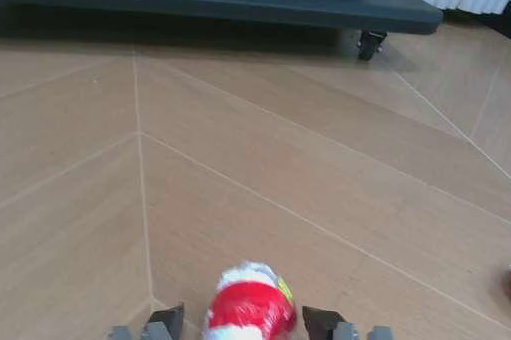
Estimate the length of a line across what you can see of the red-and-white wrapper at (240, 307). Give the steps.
True span: about 4.6 cm
Endpoints: (209, 307), (295, 307)
Span in pixels = 295 - 209 = 86 px
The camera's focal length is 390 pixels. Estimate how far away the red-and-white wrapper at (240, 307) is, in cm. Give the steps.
Distance = focal length * true span / span in pixels = 390 * 4.6 / 86 = 20.9 cm
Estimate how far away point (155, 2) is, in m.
0.453
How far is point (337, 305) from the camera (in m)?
0.267
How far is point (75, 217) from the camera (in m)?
0.289
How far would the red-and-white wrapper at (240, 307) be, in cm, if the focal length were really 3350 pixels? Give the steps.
Distance = focal length * true span / span in pixels = 3350 * 4.6 / 86 = 179.2 cm
